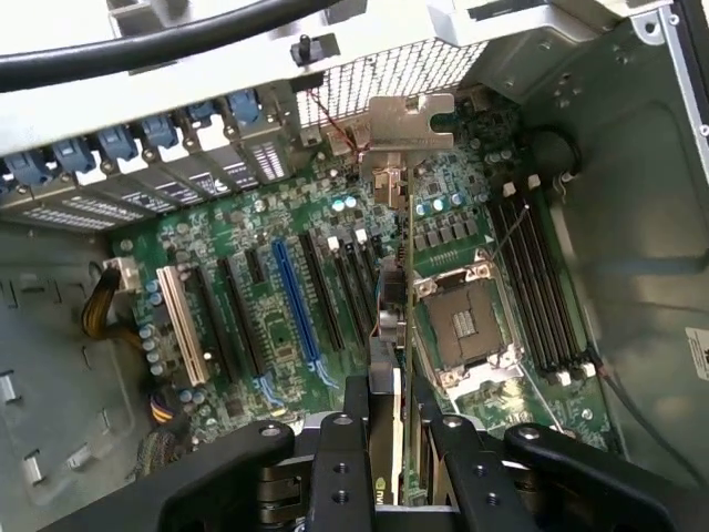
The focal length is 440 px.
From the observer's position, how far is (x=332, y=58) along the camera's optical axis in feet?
0.577

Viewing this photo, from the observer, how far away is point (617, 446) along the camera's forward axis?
332 mm

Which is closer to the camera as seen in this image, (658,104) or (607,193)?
(658,104)

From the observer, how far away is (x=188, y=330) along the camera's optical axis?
0.306 metres

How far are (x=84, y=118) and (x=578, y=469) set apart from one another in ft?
0.639

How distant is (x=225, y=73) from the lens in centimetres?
17.0

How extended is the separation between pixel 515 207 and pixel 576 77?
10.5 cm

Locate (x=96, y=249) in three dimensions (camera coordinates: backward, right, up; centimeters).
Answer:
(-30.6, -18.2, 1.5)

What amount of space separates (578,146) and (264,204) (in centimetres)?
22.0

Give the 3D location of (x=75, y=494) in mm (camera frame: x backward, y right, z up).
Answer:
(-214, -138, -111)

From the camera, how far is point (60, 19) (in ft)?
1.064

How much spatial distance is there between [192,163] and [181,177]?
2.5 cm

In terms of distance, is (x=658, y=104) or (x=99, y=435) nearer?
(x=658, y=104)

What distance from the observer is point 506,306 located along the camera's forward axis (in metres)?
0.334

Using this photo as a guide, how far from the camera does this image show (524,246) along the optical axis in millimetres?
334

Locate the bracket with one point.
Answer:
(410, 123)

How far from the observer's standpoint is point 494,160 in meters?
0.326

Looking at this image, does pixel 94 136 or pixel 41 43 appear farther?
pixel 41 43
